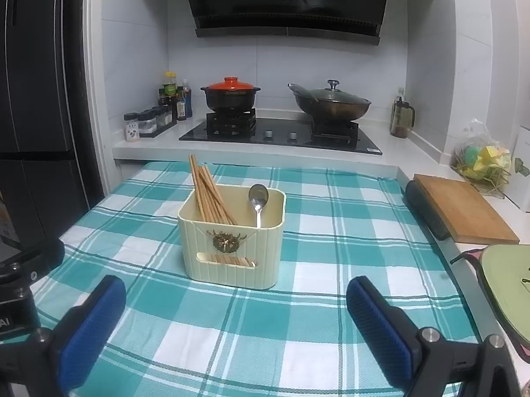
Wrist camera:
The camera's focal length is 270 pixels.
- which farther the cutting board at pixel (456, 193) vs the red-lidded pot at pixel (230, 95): the red-lidded pot
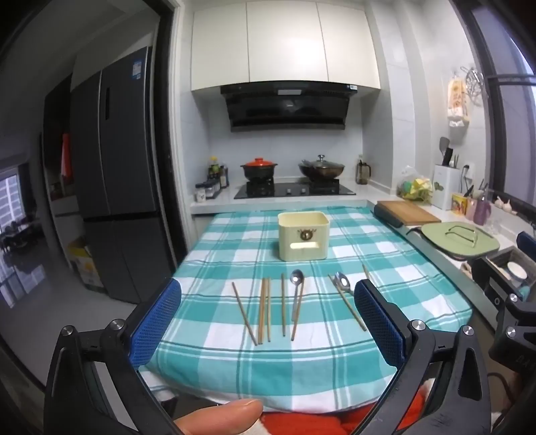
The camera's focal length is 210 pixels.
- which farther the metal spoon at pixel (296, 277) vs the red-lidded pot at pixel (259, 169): the red-lidded pot
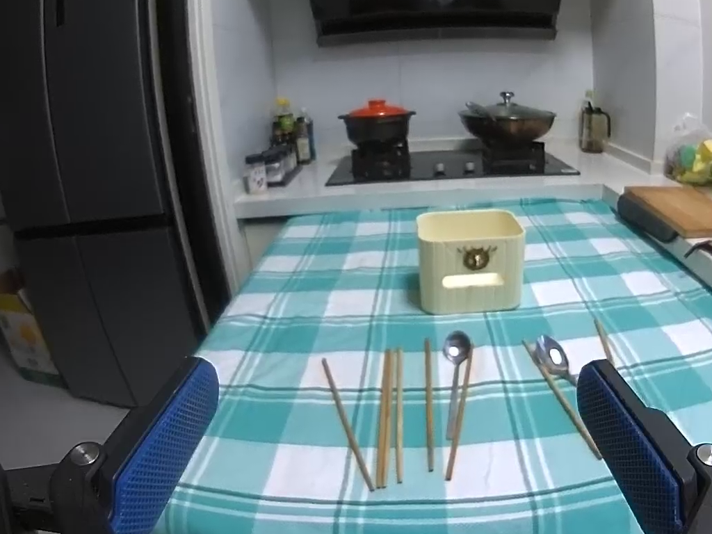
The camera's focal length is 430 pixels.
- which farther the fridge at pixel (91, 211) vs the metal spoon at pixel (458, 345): the fridge
